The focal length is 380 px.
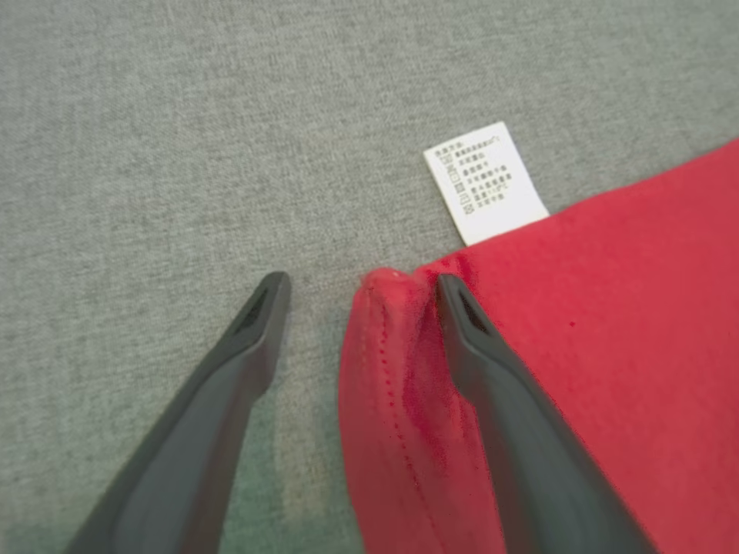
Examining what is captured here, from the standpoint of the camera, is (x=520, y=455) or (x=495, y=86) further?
(x=495, y=86)

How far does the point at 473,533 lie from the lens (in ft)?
0.307

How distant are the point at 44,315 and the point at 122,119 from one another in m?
0.059

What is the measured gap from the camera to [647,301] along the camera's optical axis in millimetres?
109

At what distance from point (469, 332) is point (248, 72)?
10.0 cm

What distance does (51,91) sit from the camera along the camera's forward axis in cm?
10.5

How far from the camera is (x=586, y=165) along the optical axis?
11.6 cm

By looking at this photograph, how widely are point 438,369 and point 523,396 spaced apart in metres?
0.031

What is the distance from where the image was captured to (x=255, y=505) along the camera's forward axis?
0.090 meters

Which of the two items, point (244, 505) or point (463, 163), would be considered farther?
point (463, 163)

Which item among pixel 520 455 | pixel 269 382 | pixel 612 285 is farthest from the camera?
pixel 612 285

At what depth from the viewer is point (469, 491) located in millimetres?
95

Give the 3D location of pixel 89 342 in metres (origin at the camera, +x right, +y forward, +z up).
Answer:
(-0.072, 0.092, -0.017)

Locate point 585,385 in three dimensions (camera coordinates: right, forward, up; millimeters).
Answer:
(58, 103, -29)

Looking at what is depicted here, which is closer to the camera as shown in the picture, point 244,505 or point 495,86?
point 244,505

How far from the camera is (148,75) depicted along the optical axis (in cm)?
10.9

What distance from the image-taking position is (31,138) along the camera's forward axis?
10.1 centimetres

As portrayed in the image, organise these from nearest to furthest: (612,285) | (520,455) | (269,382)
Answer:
(520,455) → (269,382) → (612,285)

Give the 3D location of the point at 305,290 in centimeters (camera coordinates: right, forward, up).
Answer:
(-1.7, 10.0, -0.3)

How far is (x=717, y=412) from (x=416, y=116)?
119mm

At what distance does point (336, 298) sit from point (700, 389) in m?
0.104

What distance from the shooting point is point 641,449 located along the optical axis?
0.101 metres
